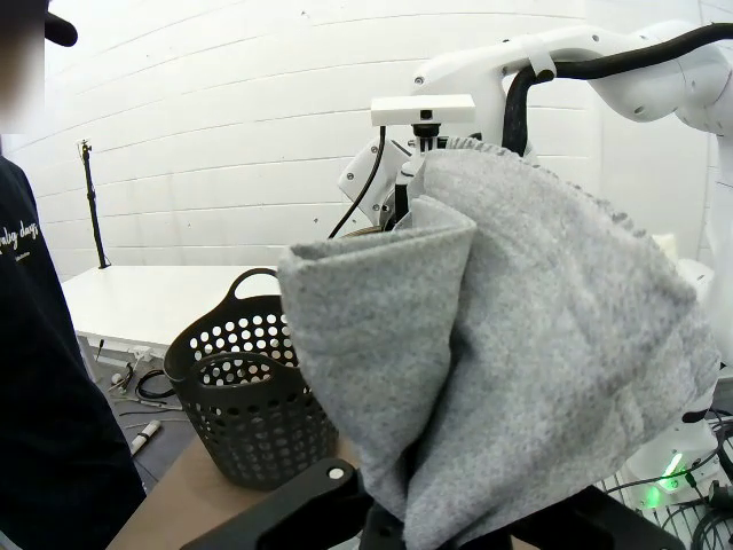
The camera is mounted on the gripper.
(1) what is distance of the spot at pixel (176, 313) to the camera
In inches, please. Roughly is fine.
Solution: I'd say 44 inches.
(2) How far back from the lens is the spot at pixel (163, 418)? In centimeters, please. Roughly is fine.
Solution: 197 centimeters.
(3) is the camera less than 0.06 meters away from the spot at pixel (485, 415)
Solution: No
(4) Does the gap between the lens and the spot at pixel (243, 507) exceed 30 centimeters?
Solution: Yes
